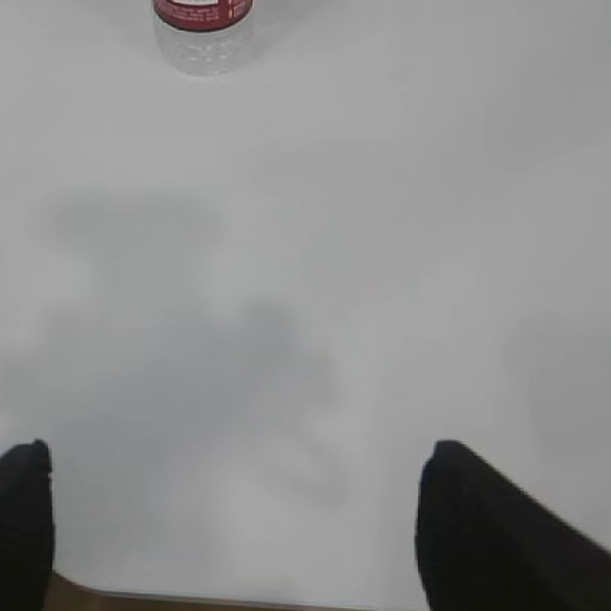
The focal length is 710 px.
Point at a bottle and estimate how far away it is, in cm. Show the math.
Pixel: (206, 38)
Opposite edges: (157, 35), (253, 35)
Apparent size = 253 - 157 = 96 px
Actual size ≈ 6.0 cm
Depth = focal length * actual size / apparent size = 710 * 6.0 / 96 = 44.4 cm
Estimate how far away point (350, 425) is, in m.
0.342
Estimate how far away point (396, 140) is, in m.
0.428
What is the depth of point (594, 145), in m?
0.423
